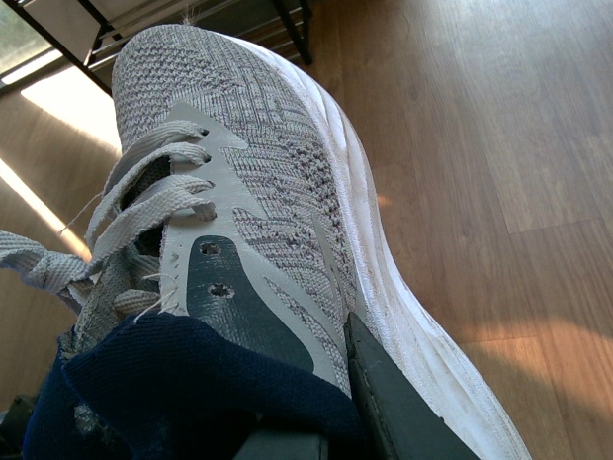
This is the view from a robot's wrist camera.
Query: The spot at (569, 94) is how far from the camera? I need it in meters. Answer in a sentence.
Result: The spot at (569, 94) has a depth from the camera of 0.609 m.
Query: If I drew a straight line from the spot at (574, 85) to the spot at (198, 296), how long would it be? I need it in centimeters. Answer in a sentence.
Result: In the real scene, the spot at (574, 85) and the spot at (198, 296) are separated by 73.3 cm, point to point.
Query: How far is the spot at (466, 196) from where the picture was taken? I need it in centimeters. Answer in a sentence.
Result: The camera is separated from the spot at (466, 196) by 60.1 cm.
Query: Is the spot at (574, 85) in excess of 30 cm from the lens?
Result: Yes
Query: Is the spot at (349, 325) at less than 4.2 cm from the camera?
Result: No
